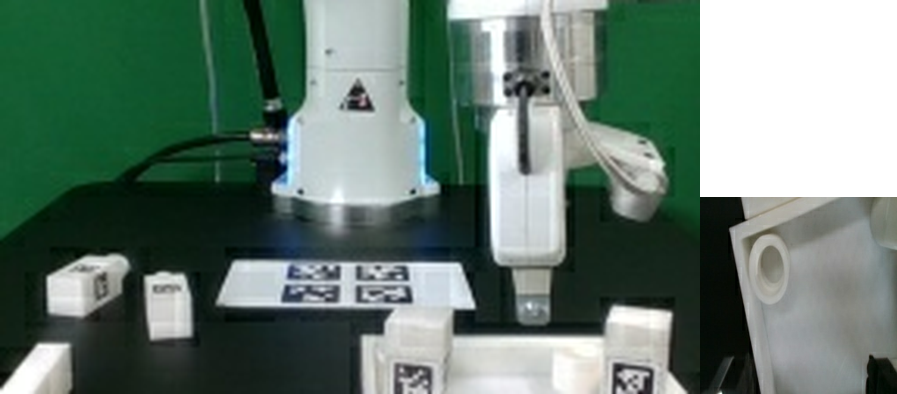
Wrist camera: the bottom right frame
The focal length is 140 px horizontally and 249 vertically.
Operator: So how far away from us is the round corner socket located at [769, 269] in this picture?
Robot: 14 cm
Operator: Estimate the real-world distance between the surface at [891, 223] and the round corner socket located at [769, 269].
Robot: 11 cm
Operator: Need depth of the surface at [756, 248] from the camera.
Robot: 11 cm
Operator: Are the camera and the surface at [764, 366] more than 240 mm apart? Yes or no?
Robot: no
